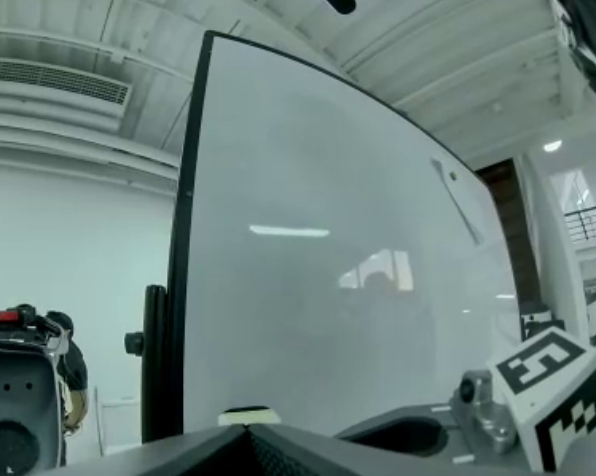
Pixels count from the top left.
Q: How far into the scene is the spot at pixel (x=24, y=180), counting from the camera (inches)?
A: The z-distance from the camera to the spot at pixel (x=24, y=180) is 50in.
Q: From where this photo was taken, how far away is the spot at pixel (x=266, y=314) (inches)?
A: The camera sees the spot at pixel (x=266, y=314) at a depth of 10in.
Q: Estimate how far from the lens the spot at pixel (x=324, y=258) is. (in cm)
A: The spot at pixel (x=324, y=258) sits 34cm from the camera.
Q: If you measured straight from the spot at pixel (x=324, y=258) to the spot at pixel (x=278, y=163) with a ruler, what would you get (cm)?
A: Measured point to point, the spot at pixel (x=324, y=258) and the spot at pixel (x=278, y=163) are 15cm apart.
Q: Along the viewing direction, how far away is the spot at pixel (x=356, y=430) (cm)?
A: Seen from the camera, the spot at pixel (x=356, y=430) lies at a depth of 15cm.
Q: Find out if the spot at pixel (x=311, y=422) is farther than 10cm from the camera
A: Yes.
